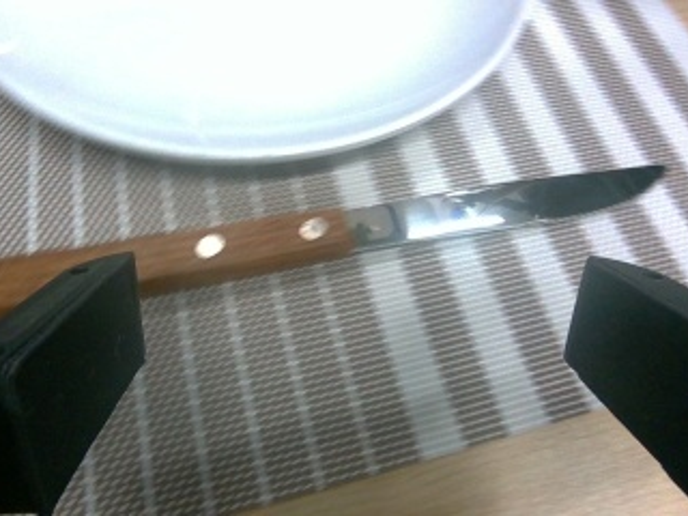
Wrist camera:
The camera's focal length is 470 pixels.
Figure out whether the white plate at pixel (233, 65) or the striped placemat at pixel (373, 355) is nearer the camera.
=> the striped placemat
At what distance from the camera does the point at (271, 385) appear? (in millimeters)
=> approx. 115 millimeters
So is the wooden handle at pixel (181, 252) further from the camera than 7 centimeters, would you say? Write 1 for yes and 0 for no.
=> 1
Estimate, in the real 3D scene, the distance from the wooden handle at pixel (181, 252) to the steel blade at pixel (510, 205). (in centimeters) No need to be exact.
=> approx. 9 centimeters
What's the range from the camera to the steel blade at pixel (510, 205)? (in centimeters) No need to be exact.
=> approx. 14 centimeters
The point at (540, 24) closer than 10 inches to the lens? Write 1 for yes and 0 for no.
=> 1
